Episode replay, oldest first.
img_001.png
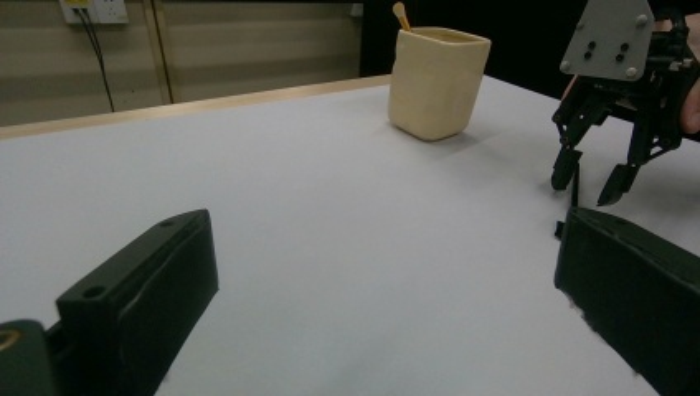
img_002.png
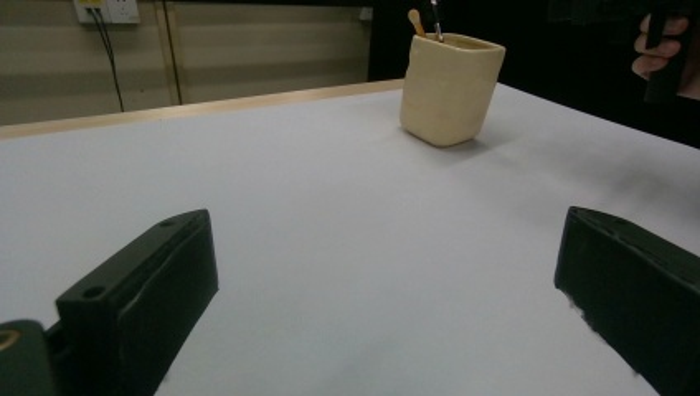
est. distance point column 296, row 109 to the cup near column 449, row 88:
19.9 cm
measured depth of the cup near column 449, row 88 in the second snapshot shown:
37.3 cm
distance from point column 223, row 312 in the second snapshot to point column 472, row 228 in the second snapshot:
19.8 cm
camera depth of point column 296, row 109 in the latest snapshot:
46.9 cm
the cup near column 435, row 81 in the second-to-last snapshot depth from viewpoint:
37.4 cm
